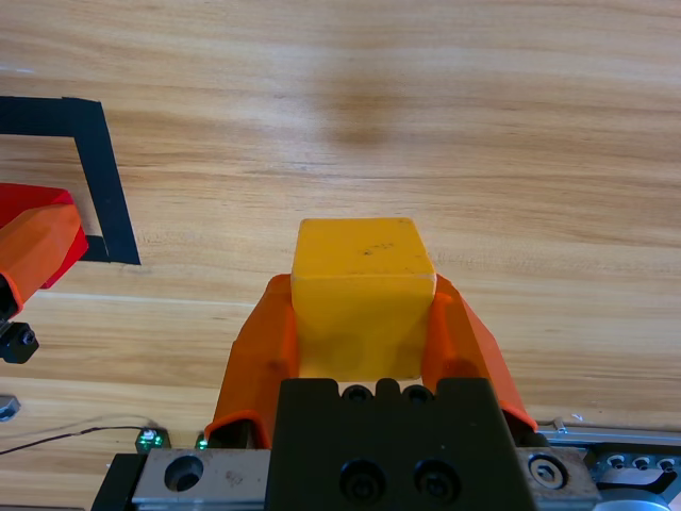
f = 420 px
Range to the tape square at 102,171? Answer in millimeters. Approx. 236mm
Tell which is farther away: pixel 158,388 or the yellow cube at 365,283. Pixel 158,388
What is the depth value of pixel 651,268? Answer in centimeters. Approx. 26.3cm
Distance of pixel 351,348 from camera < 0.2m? Yep
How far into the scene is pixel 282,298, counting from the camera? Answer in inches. Approx. 5.0in
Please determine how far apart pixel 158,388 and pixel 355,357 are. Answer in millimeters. Approx. 269mm
